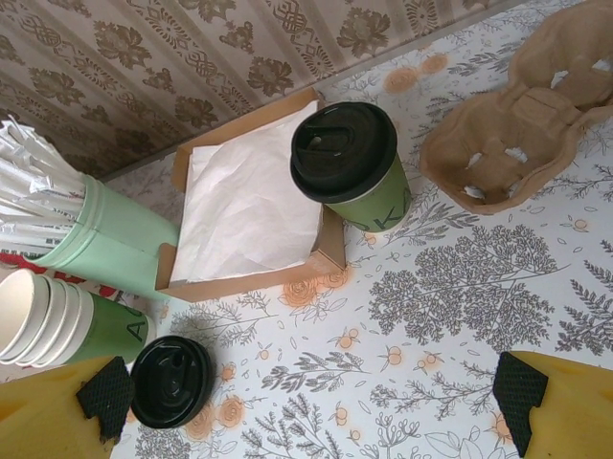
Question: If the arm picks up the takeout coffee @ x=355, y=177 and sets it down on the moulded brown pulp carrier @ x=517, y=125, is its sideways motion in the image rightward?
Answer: yes

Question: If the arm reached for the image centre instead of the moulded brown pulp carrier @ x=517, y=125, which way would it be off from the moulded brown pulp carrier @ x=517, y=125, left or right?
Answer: left

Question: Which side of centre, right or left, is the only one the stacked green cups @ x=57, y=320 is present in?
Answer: left

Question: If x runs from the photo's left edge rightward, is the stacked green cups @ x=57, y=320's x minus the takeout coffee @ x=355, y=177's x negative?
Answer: yes

